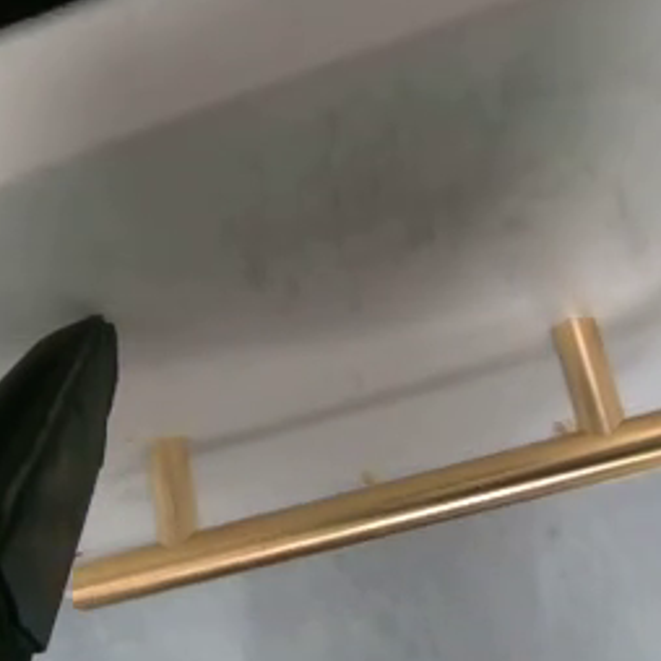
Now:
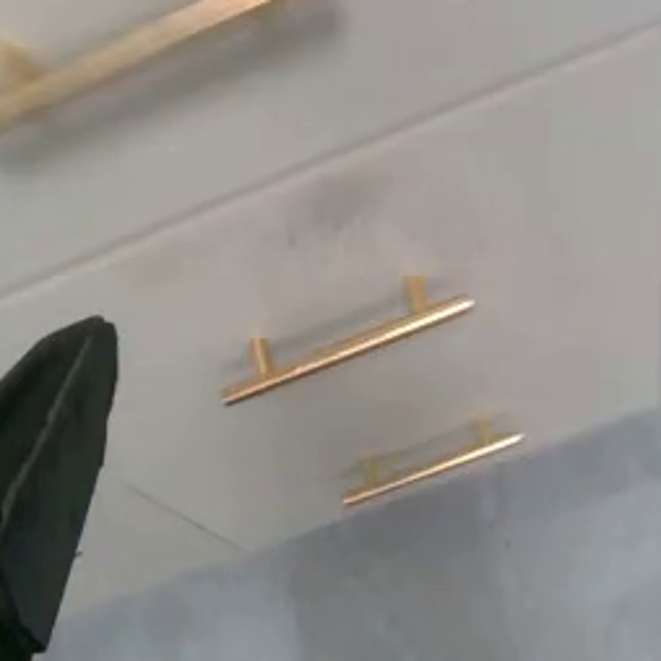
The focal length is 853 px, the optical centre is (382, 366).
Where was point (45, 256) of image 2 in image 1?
out of view
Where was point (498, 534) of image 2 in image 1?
[528, 516]
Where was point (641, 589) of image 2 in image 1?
out of view
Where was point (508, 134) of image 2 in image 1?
out of view
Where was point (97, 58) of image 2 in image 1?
out of view
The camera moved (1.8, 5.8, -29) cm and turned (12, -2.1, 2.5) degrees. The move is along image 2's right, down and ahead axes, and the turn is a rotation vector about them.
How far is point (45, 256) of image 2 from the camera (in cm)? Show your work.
In image 1: out of view, so can't triangulate
Depth ~ 38.6 cm
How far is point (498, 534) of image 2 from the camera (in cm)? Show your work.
In image 1: (528, 516)
Lens distortion: small
With the camera's turn undone = (528, 516) rotated by (-12, 2.1, -2.5) degrees = (581, 704)
Disparity in y = 704 - 534 = 170 px
Pixels from centre = 704 - 366 = 338 px
Depth = (focal length * move down - pixels from centre * move ahead) / disparity = (853 * 5.8 - 338 * (-29)) / 170 = (4947.4 - (-9802)) / 170 = 14749.4 / 170 = 86.8 cm
